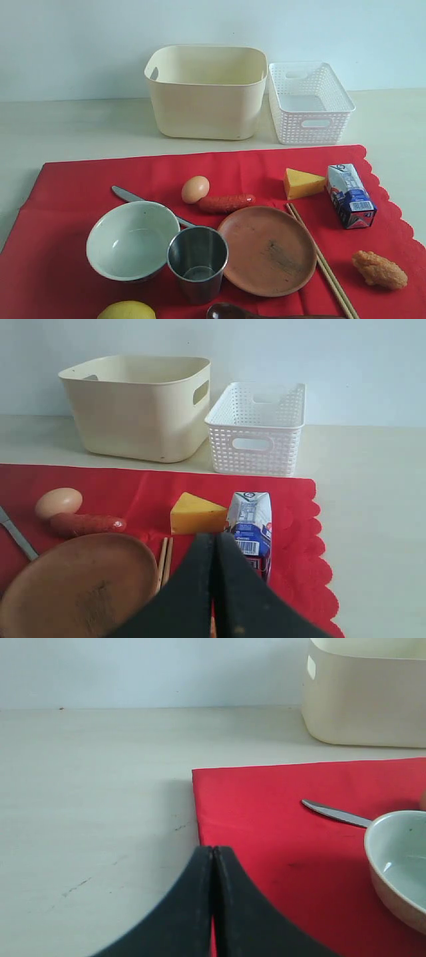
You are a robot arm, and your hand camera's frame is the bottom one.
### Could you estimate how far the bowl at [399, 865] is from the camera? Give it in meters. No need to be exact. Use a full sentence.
Seen from the camera, the bowl at [399, 865] lies at a depth of 0.31 m.

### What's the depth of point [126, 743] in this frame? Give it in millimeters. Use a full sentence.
The estimated depth of point [126, 743] from the camera is 530 mm.

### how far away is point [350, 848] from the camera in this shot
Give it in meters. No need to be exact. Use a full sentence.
From where the picture was taken, point [350, 848] is about 0.33 m away.

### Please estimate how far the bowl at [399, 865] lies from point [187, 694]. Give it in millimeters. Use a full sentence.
The distance from the bowl at [399, 865] to point [187, 694] is 463 mm.

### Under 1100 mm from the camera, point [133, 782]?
yes

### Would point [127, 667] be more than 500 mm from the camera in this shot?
yes

